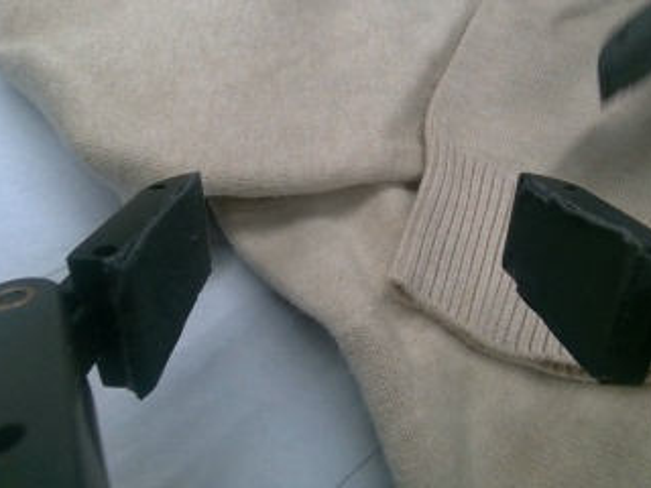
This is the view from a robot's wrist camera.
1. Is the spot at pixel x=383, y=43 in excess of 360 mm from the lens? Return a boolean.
False
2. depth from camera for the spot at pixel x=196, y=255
100 mm.
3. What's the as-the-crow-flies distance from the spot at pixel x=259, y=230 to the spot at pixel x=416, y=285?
49 mm.
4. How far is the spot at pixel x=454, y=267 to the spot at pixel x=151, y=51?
120 mm.
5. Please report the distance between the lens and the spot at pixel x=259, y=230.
134 mm.
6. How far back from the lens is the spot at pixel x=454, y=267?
136 mm.
